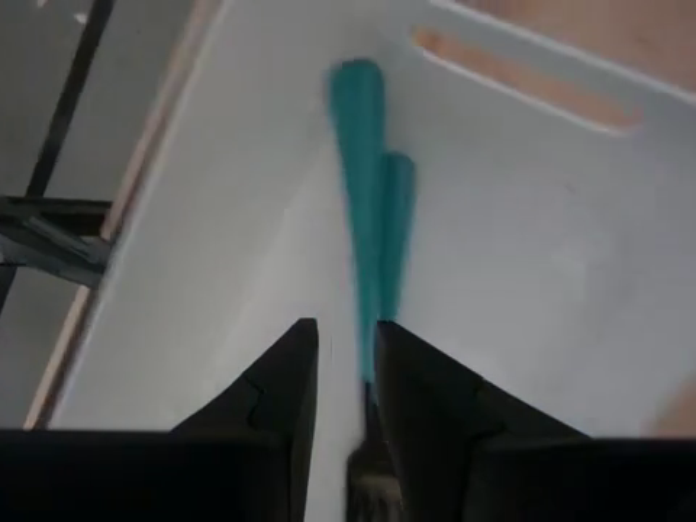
closest to lens, point (483, 48) or point (3, 377):
point (483, 48)
straight-line distance point (483, 48) to point (276, 324):
5.2 in
point (276, 324) camera range:
7.9 in
point (638, 225) z-depth:
6.4 in
